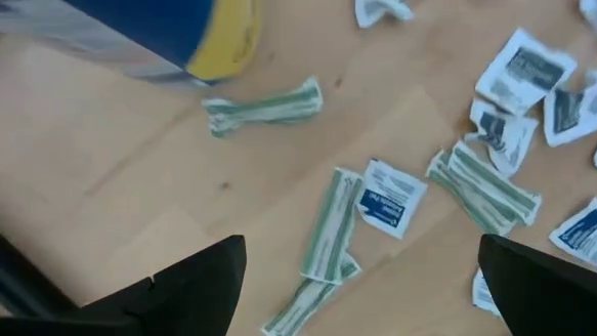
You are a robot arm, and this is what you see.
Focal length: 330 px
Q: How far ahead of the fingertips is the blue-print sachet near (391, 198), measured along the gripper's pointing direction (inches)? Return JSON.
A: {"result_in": 5.4}
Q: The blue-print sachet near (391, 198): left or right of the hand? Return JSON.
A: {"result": "right"}
